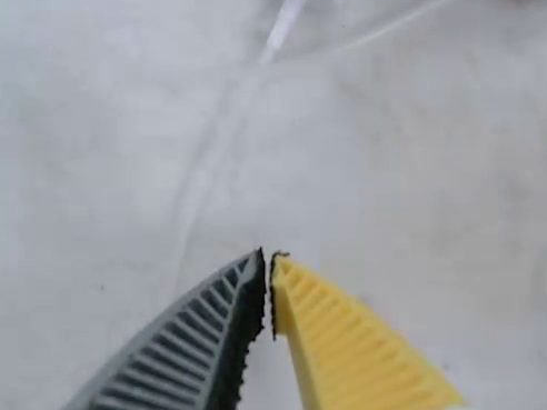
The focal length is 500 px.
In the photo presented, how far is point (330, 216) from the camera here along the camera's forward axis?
154 mm

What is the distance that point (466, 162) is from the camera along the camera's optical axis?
0.475ft

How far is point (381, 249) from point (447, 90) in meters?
0.051

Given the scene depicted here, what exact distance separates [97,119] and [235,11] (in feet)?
0.191

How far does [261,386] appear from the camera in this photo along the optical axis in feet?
0.518

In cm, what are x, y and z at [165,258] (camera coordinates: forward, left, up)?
(16.5, 3.5, -1.7)

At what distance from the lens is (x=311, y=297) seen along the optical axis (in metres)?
0.116

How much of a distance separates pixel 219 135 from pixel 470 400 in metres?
0.110

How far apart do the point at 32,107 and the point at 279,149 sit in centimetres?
8.8

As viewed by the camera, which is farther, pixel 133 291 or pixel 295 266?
pixel 133 291

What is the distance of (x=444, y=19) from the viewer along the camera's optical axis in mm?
146

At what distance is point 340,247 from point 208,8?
0.288 feet

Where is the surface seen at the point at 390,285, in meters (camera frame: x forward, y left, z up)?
(0.150, -0.035, -0.024)

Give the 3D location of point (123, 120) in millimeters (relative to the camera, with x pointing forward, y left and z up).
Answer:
(169, 49, 28)

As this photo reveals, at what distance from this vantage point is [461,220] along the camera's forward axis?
14.5 centimetres

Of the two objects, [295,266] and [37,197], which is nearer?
[295,266]

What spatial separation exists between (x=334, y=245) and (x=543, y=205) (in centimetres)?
6.1

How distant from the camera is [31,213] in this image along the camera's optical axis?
6.94 inches

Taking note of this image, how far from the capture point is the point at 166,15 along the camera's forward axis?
166mm

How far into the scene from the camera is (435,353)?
147 millimetres
